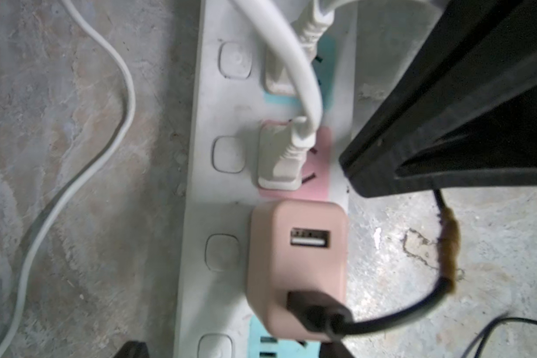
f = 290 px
Query: Scanning the photo from top to bottom, which of the white power strip at (195, 202) or the pink USB adapter at (300, 268) would you reach first?
Result: the white power strip
Query: A caption banner slides in from one edge of the photo. From which edge, bottom or top, must it come to cover the white power strip at (195, 202) before the pink USB adapter at (300, 268)?
Result: top
Query: After rotating the frame by 180°, which direction from the pink USB adapter at (300, 268), left or right, would you look to find the white power strip at (195, 202)?
Result: right
Query: Nudge the pink USB adapter at (300, 268) a little leftward in the picture: are the white power strip at (195, 202) and the pink USB adapter at (300, 268) then closer together or further apart?
Result: closer together
